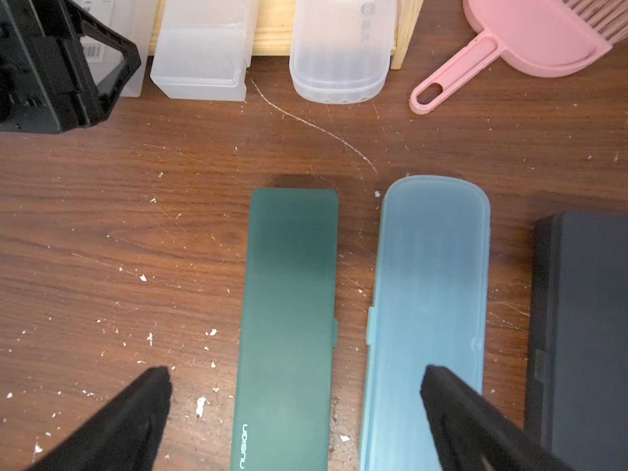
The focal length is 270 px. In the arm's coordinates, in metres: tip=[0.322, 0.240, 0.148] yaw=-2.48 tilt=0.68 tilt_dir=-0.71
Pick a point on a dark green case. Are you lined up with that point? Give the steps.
Dark green case: at (288, 300)
Going straight down, the gripper lands at: (308, 332)
Offset right in the image ≈ -0.015 m
Offset up in the image ≈ 0.022 m
Image right, in the arm's axes = (cos(yaw), sin(yaw)) = (cos(-2.48), sin(-2.48)) = (-0.789, -0.614)
Image up, in the arm's axes = (-sin(yaw), cos(yaw)) = (0.614, -0.789)
Move = offset right × image right + offset up × image up = -0.015 × (-0.789, -0.614) + 0.022 × (0.614, -0.789) = (0.025, -0.008) m
New position = tip + move = (0.322, 0.240) + (0.025, -0.008) = (0.347, 0.232) m
Distance to move = √(0.025² + (-0.008)²) = 0.026 m
Lined up (within 0.02 m)? 0.026 ≥ 0.02, so no
